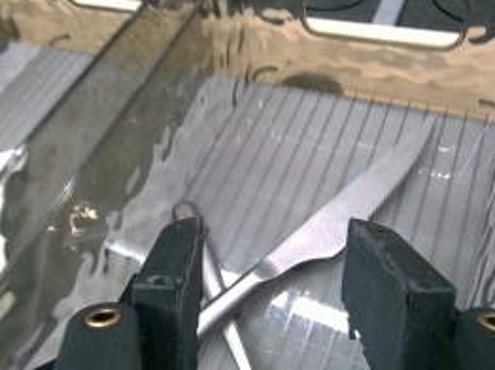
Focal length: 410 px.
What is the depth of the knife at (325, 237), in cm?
19.6
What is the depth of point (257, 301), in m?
0.19
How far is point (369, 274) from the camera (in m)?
0.09
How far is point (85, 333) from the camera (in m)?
0.06
